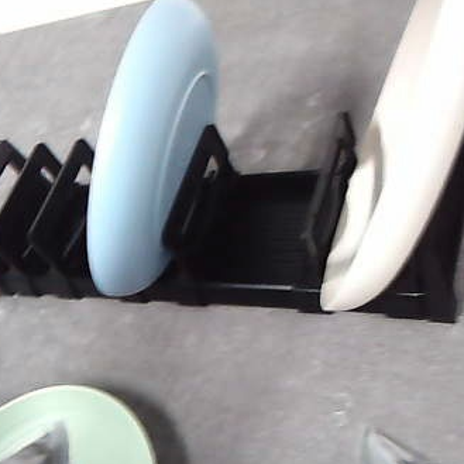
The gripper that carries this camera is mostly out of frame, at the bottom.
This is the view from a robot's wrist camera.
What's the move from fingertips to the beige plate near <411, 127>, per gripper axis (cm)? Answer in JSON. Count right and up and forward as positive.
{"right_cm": 8.1, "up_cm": 5.2, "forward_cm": 15.7}
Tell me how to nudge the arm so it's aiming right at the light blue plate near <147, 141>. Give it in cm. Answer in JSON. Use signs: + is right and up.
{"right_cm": -3.6, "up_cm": 3.9}
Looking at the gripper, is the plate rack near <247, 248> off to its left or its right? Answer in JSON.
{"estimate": "right"}
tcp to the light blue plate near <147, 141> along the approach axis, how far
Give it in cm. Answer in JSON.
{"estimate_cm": 24.0}
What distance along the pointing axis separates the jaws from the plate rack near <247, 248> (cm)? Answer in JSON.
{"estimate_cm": 35.4}
